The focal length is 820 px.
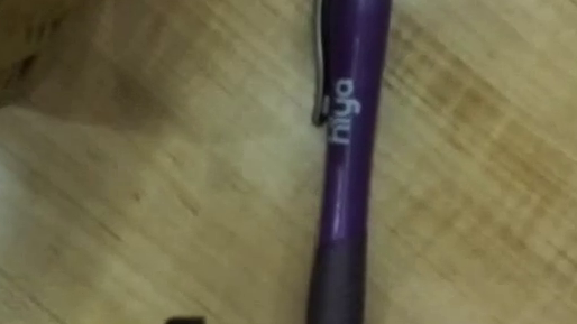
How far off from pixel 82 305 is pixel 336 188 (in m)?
0.078

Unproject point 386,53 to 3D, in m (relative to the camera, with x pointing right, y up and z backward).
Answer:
(0.024, 0.026, -0.203)

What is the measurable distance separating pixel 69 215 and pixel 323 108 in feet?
0.242

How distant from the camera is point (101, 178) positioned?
0.215m

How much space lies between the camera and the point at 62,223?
0.218 m

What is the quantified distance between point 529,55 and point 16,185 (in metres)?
0.134

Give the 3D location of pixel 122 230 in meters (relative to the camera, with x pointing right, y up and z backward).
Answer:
(-0.044, -0.018, -0.216)

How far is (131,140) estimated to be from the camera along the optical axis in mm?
213

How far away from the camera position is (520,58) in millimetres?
199

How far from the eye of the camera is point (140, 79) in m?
0.211

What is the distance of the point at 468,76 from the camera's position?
0.201 metres

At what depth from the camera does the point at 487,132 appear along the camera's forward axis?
0.202 m

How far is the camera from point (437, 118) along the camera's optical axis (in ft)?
0.667

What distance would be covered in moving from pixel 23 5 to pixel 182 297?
0.306ft
